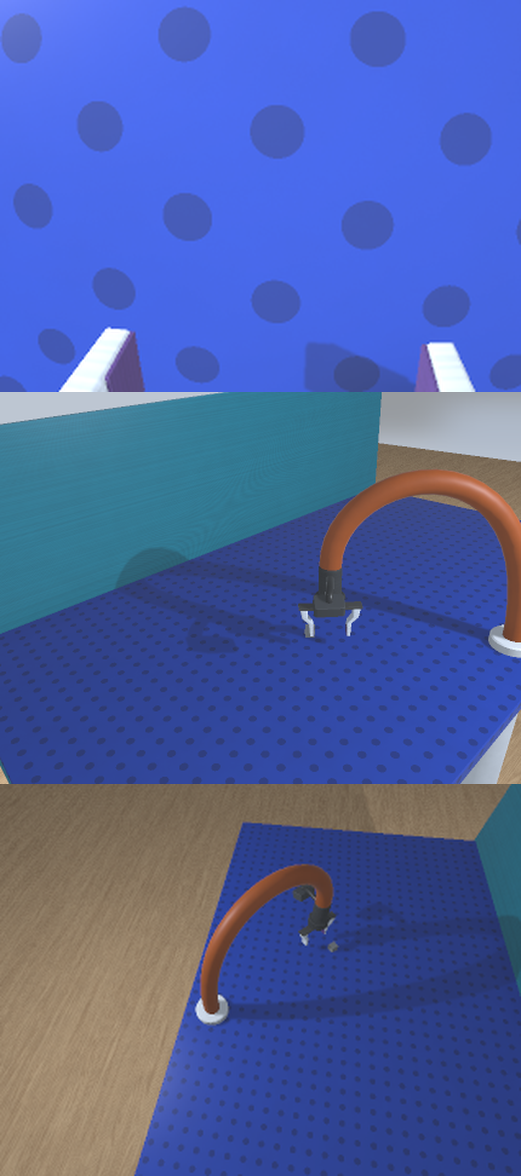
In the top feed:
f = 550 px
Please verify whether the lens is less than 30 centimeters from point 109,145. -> Yes
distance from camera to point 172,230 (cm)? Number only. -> 15.8
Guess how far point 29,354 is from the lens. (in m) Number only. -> 0.181
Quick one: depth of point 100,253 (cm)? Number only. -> 16.4
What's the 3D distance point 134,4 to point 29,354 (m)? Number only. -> 0.126
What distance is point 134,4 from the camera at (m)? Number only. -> 0.139
